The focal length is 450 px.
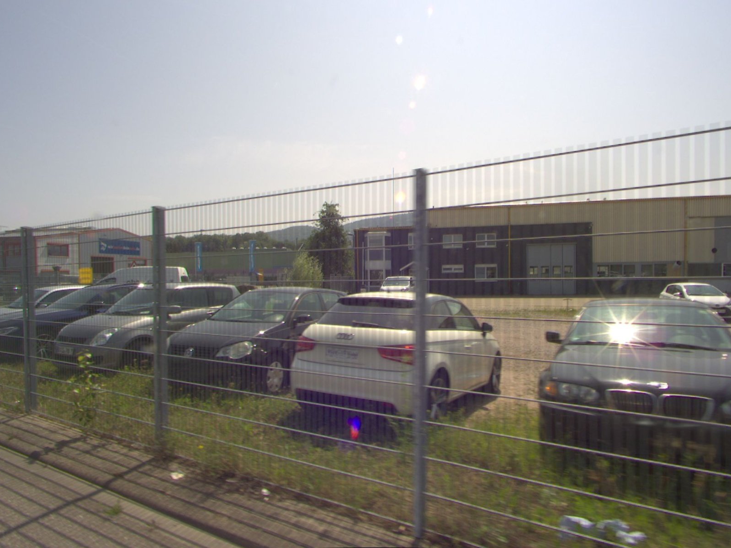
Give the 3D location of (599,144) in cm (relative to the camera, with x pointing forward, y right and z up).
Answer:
(210, 110, 58)

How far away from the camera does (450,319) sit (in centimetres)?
250

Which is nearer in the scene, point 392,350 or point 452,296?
point 452,296

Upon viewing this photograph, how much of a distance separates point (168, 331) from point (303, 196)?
192 centimetres

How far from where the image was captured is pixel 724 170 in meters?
1.84

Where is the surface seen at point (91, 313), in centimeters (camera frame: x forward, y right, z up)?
(459, -278, -39)

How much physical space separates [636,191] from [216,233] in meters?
2.84

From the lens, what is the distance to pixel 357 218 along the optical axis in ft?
9.42

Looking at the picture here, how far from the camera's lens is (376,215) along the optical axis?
2769 mm

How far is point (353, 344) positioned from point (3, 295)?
4501 millimetres

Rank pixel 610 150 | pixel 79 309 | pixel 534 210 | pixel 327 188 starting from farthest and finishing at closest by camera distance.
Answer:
pixel 534 210 → pixel 79 309 → pixel 327 188 → pixel 610 150

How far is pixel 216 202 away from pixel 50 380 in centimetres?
546

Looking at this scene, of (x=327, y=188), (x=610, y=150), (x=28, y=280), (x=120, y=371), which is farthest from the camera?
(x=120, y=371)

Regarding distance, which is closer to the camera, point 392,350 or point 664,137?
point 664,137

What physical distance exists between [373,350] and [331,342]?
460 millimetres

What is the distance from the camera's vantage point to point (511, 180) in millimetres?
2355

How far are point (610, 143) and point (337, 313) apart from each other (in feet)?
6.08

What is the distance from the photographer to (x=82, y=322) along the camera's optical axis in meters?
4.59

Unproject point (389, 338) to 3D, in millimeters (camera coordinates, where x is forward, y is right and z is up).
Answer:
(4378, 234, -606)

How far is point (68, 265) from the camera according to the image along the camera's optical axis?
4.74 m

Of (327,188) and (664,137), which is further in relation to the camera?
(327,188)

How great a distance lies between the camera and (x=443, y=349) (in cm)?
470

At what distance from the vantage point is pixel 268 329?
3278mm
